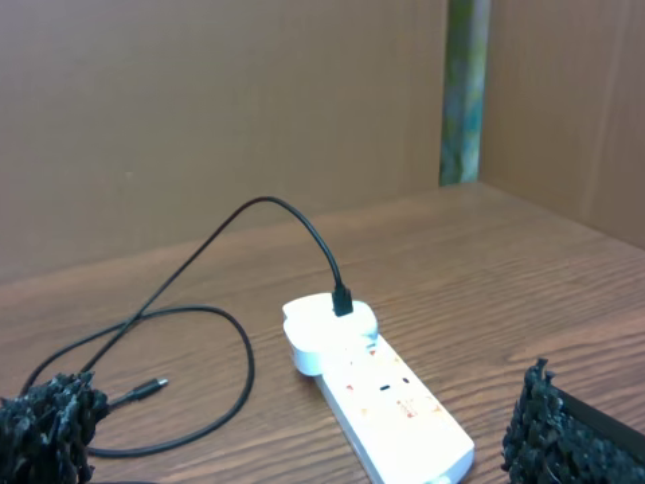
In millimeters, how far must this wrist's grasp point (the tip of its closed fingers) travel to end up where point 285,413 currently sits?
251

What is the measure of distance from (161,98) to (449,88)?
427 mm

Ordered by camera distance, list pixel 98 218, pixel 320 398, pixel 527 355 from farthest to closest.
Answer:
pixel 98 218, pixel 527 355, pixel 320 398

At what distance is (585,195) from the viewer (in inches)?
22.10

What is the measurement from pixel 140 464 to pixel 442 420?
0.206 m

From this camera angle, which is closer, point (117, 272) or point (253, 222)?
point (117, 272)

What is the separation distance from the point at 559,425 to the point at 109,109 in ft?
1.879

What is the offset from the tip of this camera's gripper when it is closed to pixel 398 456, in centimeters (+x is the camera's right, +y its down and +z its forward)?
(4.9, 9.3, 16.6)

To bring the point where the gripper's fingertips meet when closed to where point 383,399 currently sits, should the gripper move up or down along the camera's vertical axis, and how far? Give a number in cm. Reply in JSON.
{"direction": "down", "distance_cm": 7.3}

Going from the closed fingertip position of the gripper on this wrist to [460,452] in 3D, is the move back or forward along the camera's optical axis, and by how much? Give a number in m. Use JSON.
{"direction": "forward", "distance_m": 0.165}

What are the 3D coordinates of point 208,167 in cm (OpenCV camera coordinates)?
(-15.5, -10.2, 59.0)

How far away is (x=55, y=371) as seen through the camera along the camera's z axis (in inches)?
15.08

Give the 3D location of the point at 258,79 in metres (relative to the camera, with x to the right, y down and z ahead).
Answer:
(-0.084, -0.213, 0.570)

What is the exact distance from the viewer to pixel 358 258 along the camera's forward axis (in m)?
0.531

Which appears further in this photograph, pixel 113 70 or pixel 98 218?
pixel 98 218

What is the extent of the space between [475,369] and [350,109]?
40.9 cm

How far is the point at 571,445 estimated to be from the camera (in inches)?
3.04

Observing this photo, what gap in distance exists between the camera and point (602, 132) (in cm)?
52.1

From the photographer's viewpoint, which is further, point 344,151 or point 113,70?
point 344,151

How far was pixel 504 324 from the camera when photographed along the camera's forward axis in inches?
15.75

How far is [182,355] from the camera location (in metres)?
0.393

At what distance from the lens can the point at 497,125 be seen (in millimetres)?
676

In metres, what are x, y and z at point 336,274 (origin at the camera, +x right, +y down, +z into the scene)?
(0.010, 0.024, 0.323)

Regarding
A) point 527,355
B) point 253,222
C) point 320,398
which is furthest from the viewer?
point 253,222

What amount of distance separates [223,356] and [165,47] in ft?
1.237

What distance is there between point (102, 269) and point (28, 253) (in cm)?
9.9

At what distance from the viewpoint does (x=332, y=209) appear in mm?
679
